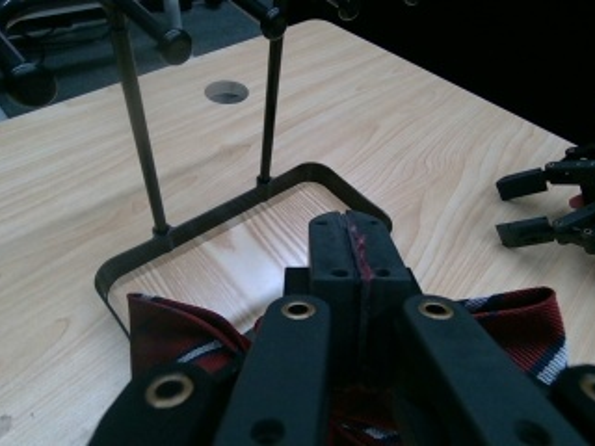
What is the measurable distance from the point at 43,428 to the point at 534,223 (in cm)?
35.7

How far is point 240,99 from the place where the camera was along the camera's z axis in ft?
1.474

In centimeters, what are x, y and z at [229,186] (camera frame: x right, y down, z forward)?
(-6.0, -3.2, 35.9)

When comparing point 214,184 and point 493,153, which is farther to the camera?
point 493,153

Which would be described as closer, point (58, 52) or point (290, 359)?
point (290, 359)

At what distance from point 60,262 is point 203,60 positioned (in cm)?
31.2

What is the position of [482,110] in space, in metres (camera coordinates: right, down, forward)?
(0.225, -0.137, 0.486)

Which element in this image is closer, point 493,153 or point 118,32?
point 118,32

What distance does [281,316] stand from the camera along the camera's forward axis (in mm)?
70

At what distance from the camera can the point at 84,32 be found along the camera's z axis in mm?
1782

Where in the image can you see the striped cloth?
[521, 316]

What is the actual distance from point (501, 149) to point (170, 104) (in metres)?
0.361

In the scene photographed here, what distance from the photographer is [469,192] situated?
0.386m

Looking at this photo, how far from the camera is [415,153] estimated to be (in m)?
0.417

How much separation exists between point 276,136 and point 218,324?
0.318 metres

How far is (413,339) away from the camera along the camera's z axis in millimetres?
67

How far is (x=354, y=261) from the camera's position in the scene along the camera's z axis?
0.302 feet

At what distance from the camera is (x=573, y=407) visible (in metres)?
0.052
